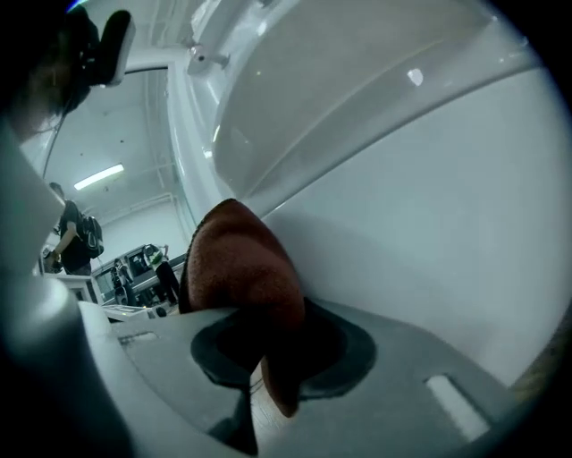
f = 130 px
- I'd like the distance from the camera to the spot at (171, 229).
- 3.31 meters
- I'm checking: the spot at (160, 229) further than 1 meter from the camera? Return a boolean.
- true
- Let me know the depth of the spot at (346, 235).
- 0.06 meters
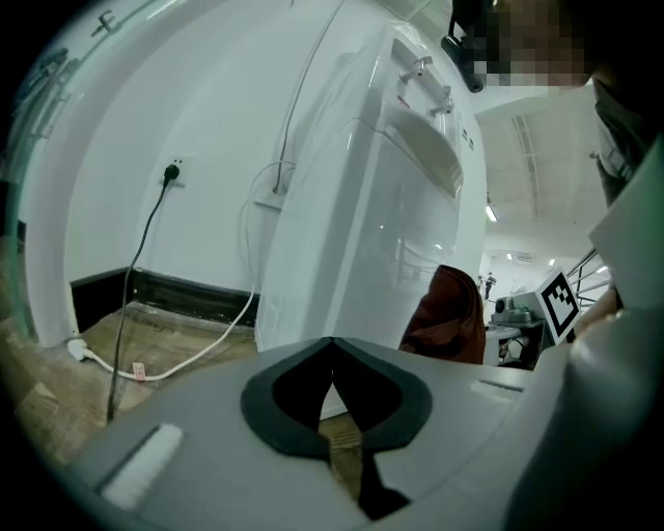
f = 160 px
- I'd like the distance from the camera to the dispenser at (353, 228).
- 0.14 meters
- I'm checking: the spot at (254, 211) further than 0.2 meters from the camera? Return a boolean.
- true
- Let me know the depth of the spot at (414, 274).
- 0.21 meters
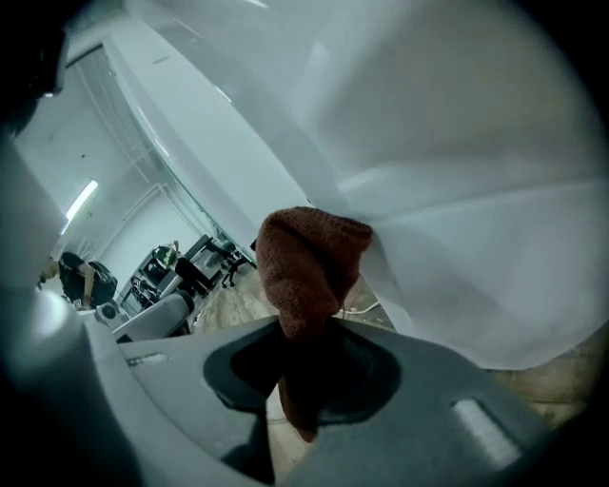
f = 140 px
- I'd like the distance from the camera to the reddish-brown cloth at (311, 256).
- 0.10 meters
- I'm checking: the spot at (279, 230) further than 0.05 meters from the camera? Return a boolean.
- true
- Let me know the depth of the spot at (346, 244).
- 0.10 meters
